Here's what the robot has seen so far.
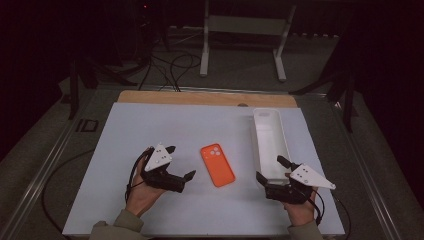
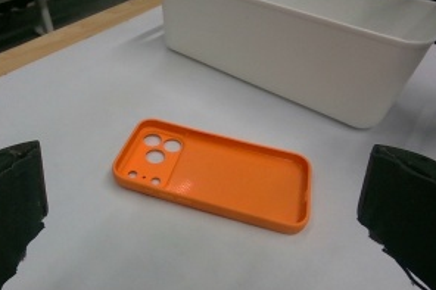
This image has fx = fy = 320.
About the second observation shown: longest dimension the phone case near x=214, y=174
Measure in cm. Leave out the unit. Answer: 16
